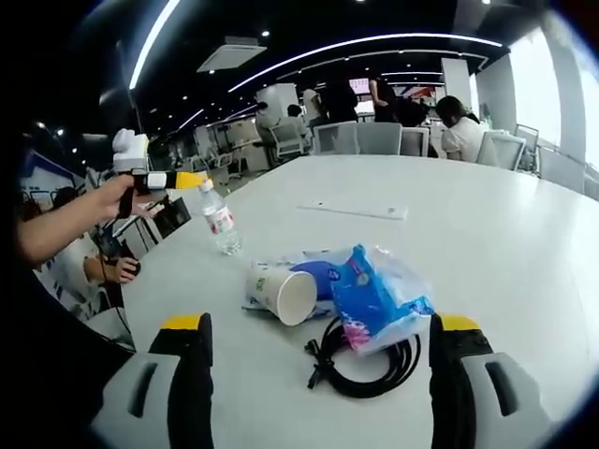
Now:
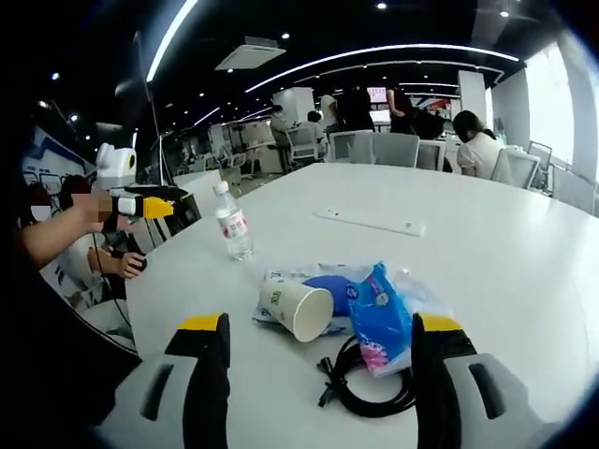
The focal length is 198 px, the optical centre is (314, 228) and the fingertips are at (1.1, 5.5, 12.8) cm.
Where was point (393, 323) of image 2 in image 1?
[373, 300]
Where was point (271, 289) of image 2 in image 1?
[256, 277]
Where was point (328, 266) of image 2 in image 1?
[312, 252]
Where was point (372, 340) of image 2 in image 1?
[355, 319]
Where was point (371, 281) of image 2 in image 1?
[352, 262]
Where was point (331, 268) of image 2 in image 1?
[315, 255]
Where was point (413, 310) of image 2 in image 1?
[391, 287]
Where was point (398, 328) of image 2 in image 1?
[378, 305]
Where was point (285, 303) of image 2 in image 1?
[269, 288]
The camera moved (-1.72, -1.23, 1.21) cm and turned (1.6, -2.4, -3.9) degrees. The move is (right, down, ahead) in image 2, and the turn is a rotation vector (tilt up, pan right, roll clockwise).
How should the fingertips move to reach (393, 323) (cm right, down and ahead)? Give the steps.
Match in image 1: (373, 300)
Lens distortion: too large to triangulate
Estimated depth ≈ 17.6 cm
Right of the camera ≈ 8.1 cm
Down from the camera ≈ 9.8 cm
Offset = (right, down, depth) - fingertips = (8.1, 9.8, 17.6) - (1.1, 5.5, 12.8) = (7.0, 4.3, 4.8) cm
If I closed now, would that point be between the fingertips? no
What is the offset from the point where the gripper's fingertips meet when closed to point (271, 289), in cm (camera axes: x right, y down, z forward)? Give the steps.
Match in image 1: (256, 277)
Lens distortion: too large to triangulate
Estimated depth ≈ 25.0 cm
Right of the camera ≈ -5.7 cm
Down from the camera ≈ 8.1 cm
Offset = (right, down, depth) - fingertips = (-5.7, 8.1, 25.0) - (1.1, 5.5, 12.8) = (-6.8, 2.6, 12.2) cm
If I closed now, would that point be between the fingertips? no
